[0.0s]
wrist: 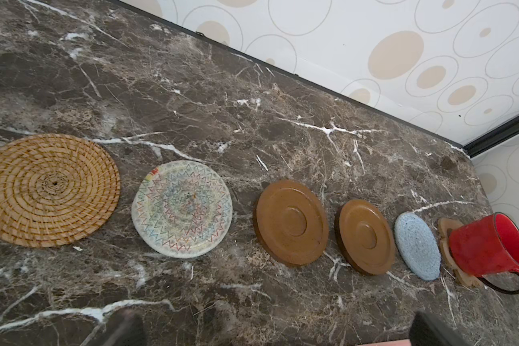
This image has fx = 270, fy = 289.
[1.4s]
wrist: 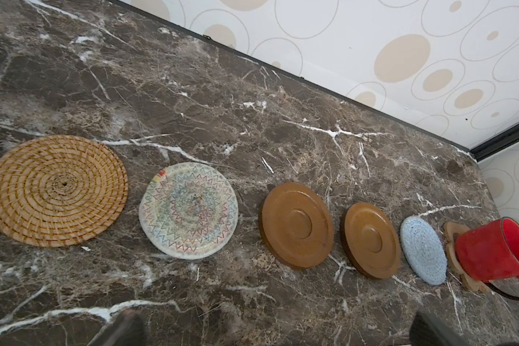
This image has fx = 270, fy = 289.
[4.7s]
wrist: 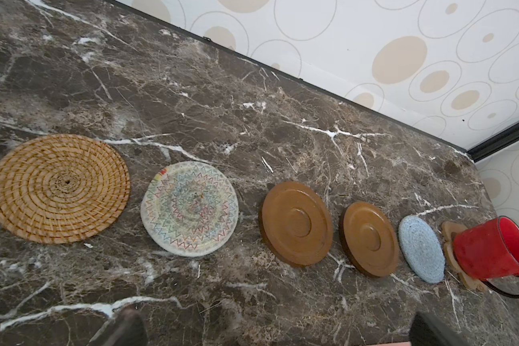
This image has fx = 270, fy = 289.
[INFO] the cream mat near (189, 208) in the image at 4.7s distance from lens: 302 mm
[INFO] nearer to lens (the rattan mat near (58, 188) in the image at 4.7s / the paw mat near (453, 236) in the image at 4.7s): the rattan mat
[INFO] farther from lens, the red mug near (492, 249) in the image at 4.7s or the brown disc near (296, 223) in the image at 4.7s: the red mug
